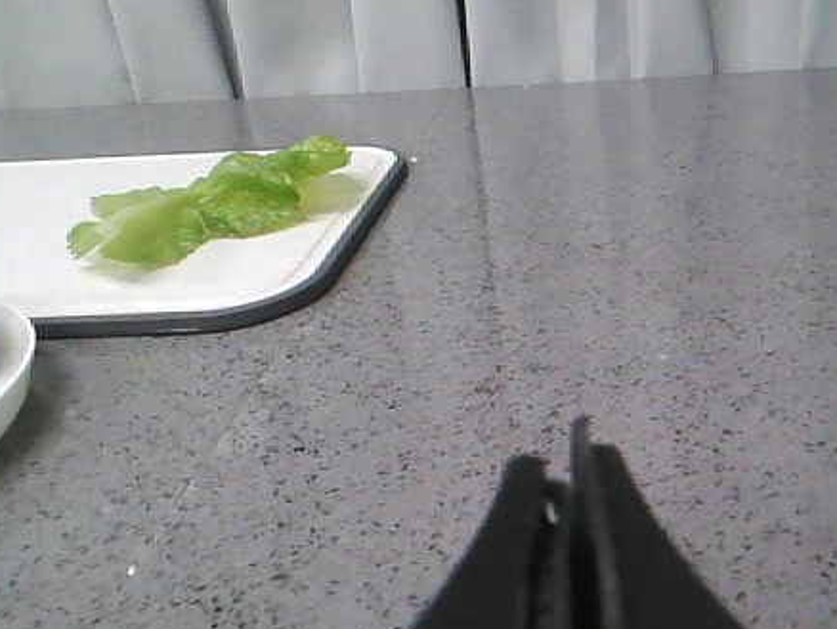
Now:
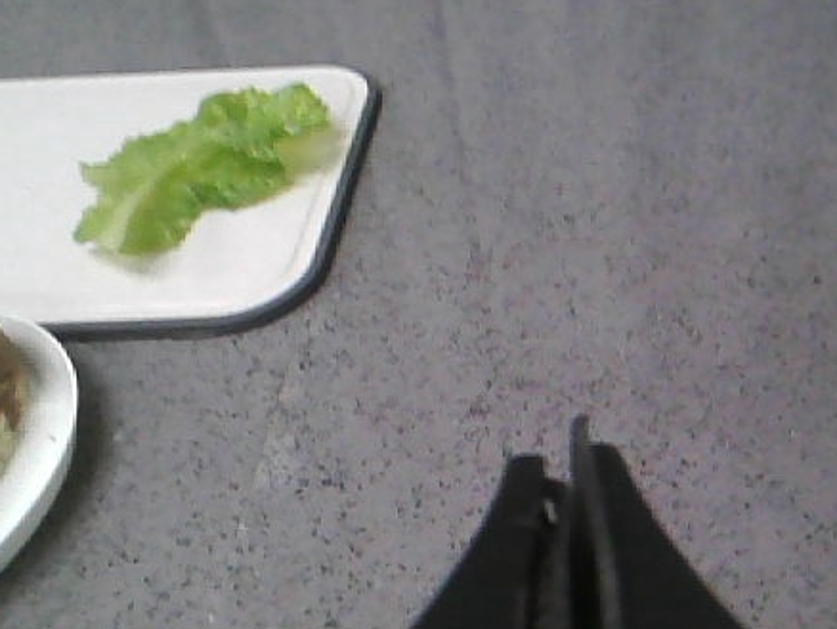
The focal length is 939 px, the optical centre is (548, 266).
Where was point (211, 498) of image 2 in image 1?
[161, 462]
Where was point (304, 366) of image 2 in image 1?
[292, 355]
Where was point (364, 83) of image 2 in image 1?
[392, 155]
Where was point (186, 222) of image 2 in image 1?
[190, 245]
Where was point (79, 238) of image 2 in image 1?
[75, 249]
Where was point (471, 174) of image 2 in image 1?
[494, 217]
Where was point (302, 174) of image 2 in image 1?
[319, 213]
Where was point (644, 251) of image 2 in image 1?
[679, 267]
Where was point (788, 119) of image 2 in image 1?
[831, 177]
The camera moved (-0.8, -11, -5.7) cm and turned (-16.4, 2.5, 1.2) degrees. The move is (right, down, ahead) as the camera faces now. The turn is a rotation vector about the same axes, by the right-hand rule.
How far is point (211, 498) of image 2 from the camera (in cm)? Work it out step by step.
Same point in image 1: (161, 462)
Lens distortion: small
Corrected for the turn = (161, 462) rotated by (16.4, -2.5, -1.2) degrees = (121, 200)
Shift in y = 200 - 498 = -298 px
Pixels from centre = 200 - 266 = -66 px
Depth = (focal length · move down - pixels from centre · move ahead) / shift = (939 · (-11) - (-66) · (-5.7)) / (-298) = (-10329 - 376.2) / (-298) = -10705.2 / (-298) = 35.9 cm
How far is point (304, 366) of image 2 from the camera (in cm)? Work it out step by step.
Same point in image 1: (292, 355)
Lens distortion: small
Corrected for the turn = (292, 355) rotated by (16.4, -2.5, -1.2) degrees = (243, 89)
Shift in y = 89 - 366 = -277 px
Pixels from centre = 89 - 266 = -177 px
Depth = (focal length · move down - pixels from centre · move ahead) / shift = (939 · (-11) - (-177) · (-5.7)) / (-277) = (-10329 - 1008.9) / (-277) = -11337.9 / (-277) = 40.9 cm
